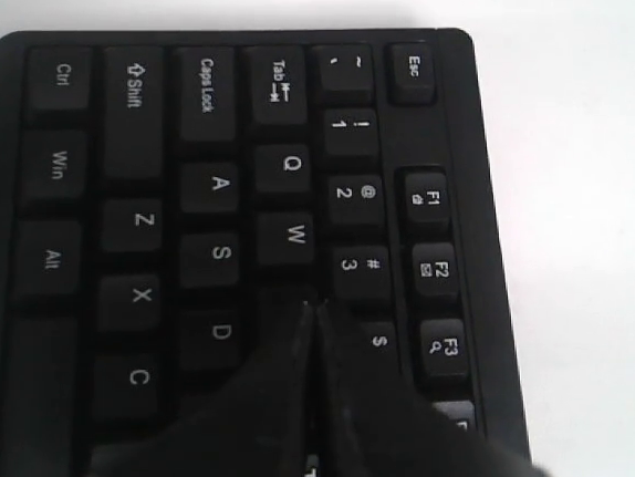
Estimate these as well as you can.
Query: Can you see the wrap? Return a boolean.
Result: False
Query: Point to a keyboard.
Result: (218,183)
